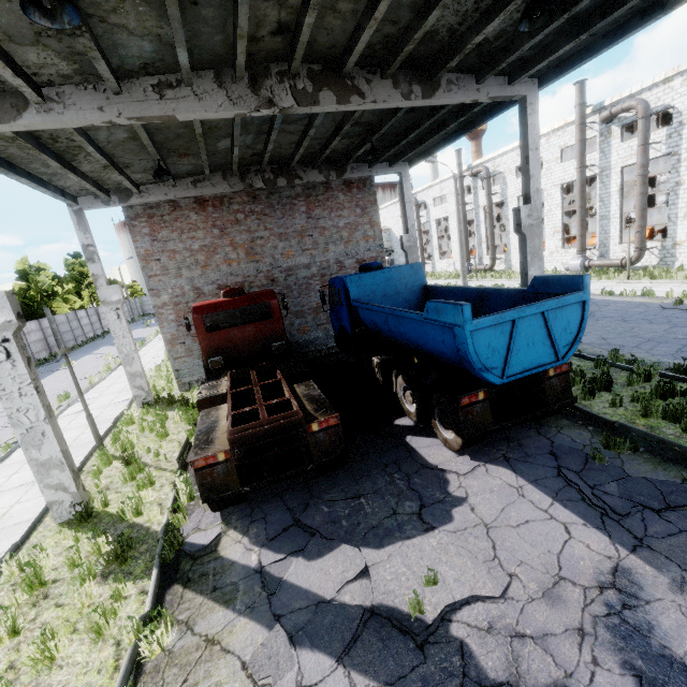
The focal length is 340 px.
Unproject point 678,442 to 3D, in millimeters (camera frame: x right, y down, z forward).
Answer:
(6039, 1787, 6184)

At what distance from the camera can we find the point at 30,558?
605cm

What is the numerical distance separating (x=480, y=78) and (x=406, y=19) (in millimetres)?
2938

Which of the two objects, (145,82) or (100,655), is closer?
(100,655)

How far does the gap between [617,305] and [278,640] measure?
18774 mm

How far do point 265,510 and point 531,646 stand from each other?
179 inches

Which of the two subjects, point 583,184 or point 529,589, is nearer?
point 529,589

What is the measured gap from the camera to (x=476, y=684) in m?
3.50

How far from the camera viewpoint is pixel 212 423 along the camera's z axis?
24.3 feet

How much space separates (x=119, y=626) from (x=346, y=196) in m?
15.6

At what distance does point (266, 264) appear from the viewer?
15.2 m

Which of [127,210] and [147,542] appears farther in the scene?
[127,210]

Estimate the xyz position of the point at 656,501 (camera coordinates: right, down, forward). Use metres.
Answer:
(4.70, 2.38, 5.16)

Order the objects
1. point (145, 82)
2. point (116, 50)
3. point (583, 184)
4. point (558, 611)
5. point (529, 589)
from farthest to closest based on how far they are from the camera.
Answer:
point (583, 184)
point (145, 82)
point (116, 50)
point (529, 589)
point (558, 611)

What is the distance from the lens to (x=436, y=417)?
7637 millimetres

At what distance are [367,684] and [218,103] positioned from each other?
372 inches

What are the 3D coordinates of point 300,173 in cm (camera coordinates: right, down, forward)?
(-180, -703, 1420)

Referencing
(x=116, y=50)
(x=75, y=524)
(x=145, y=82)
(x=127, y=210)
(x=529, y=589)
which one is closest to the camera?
(x=529, y=589)

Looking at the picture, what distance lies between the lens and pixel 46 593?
5590mm

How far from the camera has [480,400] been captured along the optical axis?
6684 mm

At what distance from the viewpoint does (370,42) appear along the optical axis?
691 centimetres

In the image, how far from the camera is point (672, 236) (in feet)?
70.7

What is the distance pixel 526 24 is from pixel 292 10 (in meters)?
3.94
